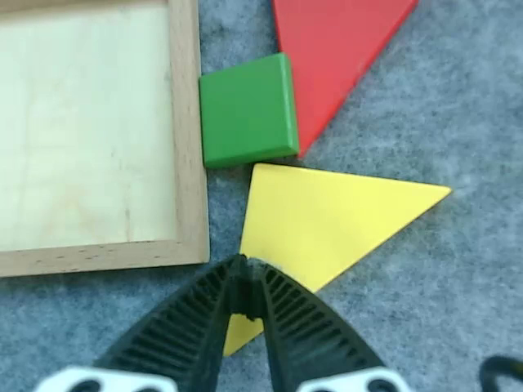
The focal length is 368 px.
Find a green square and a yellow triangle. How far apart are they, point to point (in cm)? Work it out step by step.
Green square: pixel (247, 109), depth: about 13.2 cm
Yellow triangle: pixel (327, 221), depth: about 12.5 cm
Offset in the image plane: about 4.9 cm
Depth offset = 13.2 - 12.5 = 0.7 cm
Straight-line distance = sqrt(offset in the image plane^2 + depth offset^2) = sqrt(4.9^2 + 0.7^2) = 4.9 cm
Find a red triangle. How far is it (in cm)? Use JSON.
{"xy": [331, 45], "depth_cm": 13.5}
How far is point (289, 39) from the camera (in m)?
0.137
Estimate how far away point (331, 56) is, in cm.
13.4
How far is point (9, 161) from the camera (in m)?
0.147
